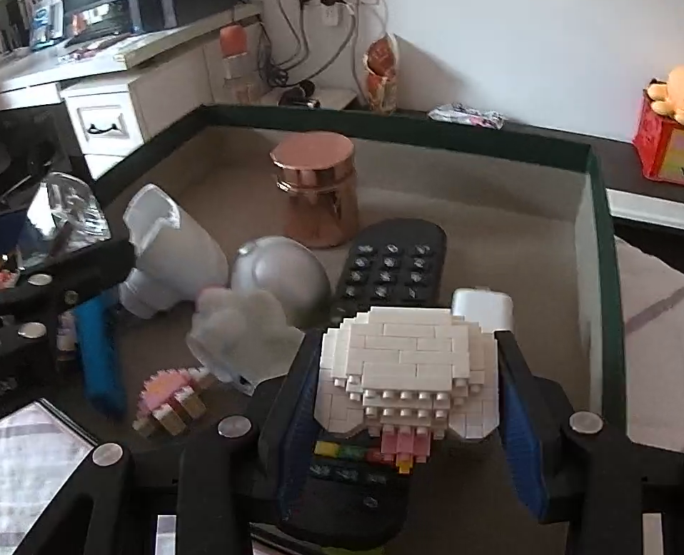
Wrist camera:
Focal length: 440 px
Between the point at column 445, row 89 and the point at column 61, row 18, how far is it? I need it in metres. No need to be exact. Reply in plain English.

Best guess: 1.66 m.

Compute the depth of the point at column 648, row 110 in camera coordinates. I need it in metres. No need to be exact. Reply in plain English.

It's roughly 0.80 m from the lens.

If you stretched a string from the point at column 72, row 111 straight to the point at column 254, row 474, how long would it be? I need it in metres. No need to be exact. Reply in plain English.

Straight line: 1.18 m.

